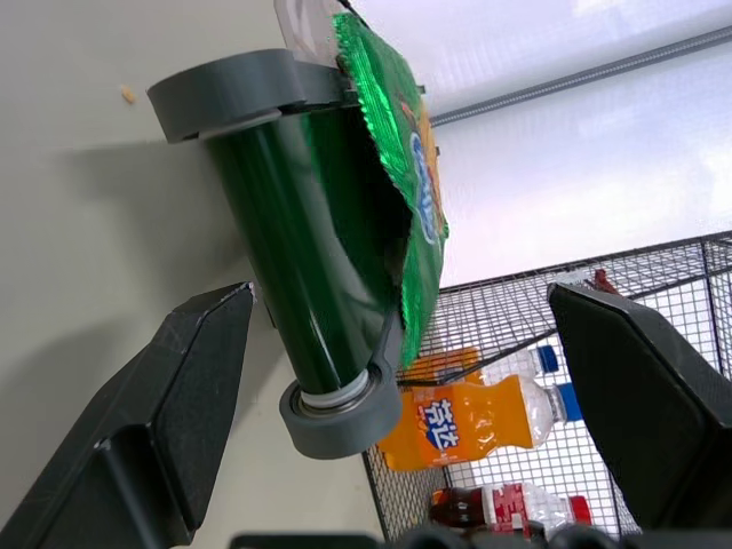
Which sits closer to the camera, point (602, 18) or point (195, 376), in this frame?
Point (195, 376).
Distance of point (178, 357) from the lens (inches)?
Roughly 2.8 inches.
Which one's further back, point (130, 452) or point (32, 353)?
Point (32, 353).
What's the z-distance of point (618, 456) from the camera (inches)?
Roughly 3.1 inches.
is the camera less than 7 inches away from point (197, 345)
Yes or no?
Yes.
